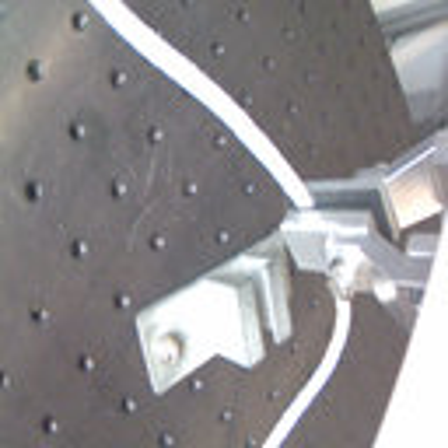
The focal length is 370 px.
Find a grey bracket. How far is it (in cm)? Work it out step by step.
Pixel: (225, 313)
Endpoints: (149, 366), (289, 285)
Span in the image = √((289 − 149)² + (366 − 285)²) = 162 px
Physical span ≈ 7.1 cm
Depth = focal length × physical span ÷ span in the image = 370 × 7.1 ÷ 162 = 16.2 cm
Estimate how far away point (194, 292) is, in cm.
17.4
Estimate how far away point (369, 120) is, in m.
0.272
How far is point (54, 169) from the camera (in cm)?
13.8
